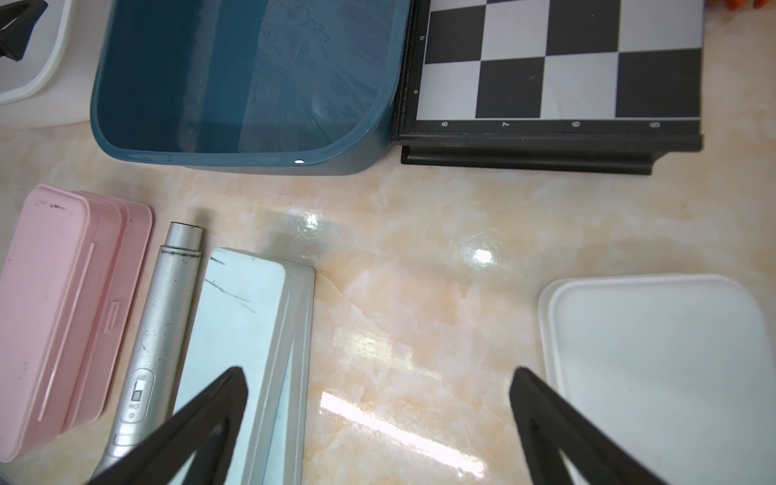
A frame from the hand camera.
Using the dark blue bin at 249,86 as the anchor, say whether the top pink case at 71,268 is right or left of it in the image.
Left.
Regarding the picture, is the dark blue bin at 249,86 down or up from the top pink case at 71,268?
Up.
